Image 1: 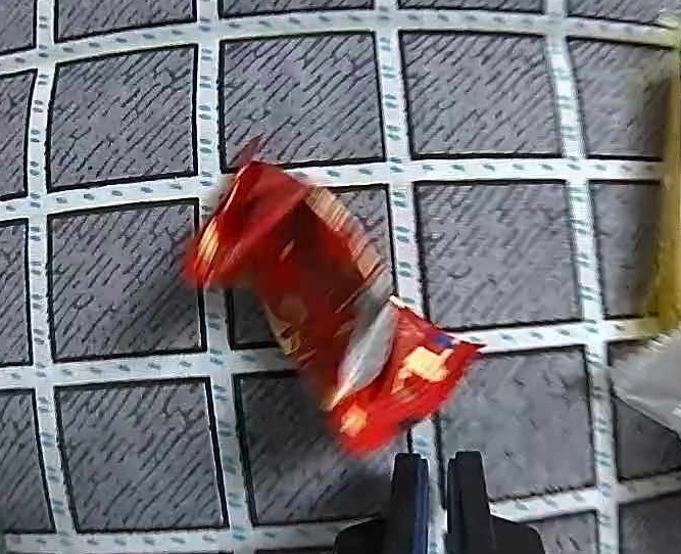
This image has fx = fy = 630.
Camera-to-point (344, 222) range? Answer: approximately 0.115 m
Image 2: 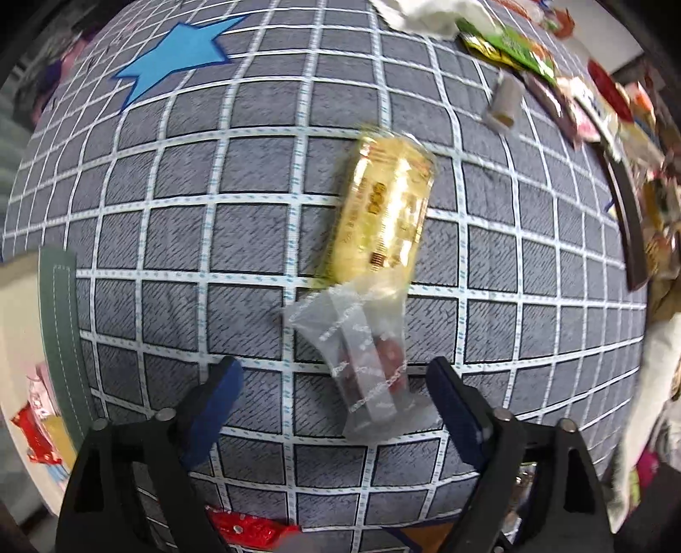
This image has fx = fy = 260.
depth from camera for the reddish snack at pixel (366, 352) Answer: approximately 0.112 m
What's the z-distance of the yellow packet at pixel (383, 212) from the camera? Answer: approximately 0.112 m
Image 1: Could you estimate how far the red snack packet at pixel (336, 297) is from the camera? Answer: approximately 0.113 m
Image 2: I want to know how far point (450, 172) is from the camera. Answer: approximately 0.127 m
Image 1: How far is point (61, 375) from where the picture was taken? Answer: approximately 0.111 m
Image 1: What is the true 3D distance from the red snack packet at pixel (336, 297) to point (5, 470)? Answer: approximately 0.076 m
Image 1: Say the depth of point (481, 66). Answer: approximately 0.121 m
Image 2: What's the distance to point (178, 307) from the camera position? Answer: approximately 0.114 m
